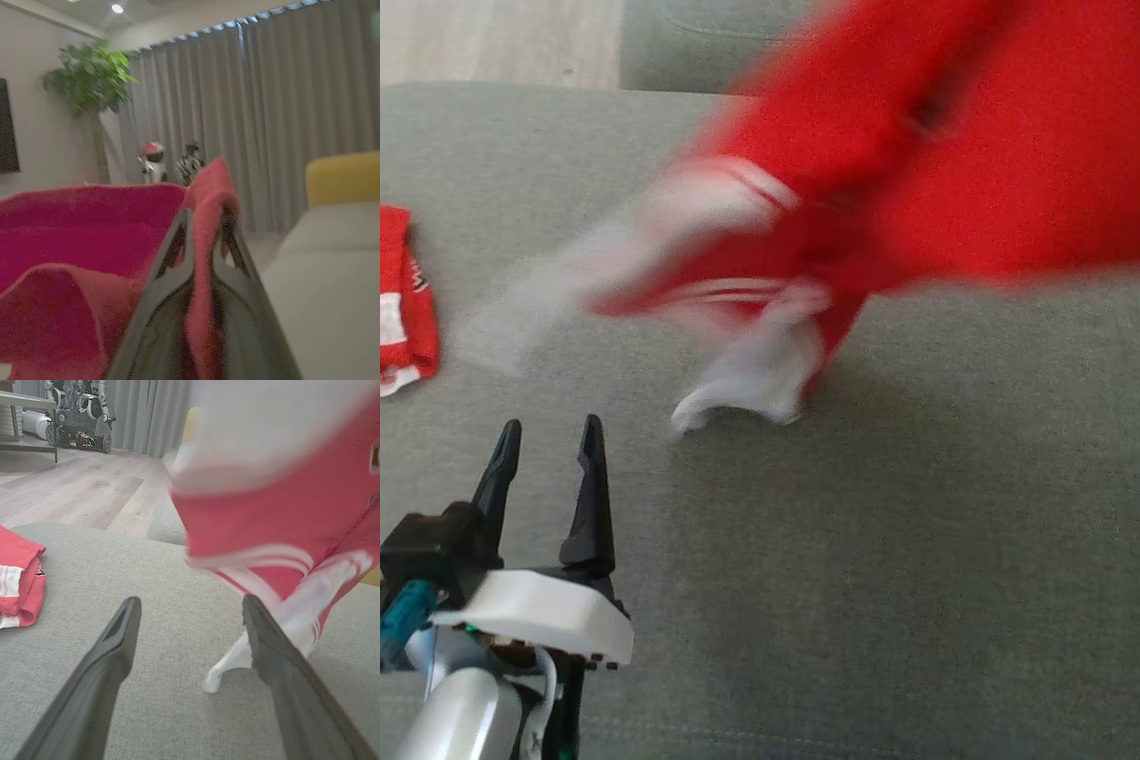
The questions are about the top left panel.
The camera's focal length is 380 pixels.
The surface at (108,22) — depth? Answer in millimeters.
The z-distance from the camera to the surface at (108,22) is 4001 millimeters.
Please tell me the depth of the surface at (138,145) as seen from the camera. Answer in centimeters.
The camera is separated from the surface at (138,145) by 418.8 centimeters.
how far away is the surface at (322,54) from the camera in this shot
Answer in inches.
Relative to the camera, the surface at (322,54) sits at a depth of 132.5 inches.
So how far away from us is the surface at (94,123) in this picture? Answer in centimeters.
The depth of the surface at (94,123) is 361.0 centimeters.
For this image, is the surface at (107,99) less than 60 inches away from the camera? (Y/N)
N.
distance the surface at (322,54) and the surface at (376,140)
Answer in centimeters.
In the real scene, the surface at (322,54) and the surface at (376,140) are separated by 89.4 centimeters, point to point.
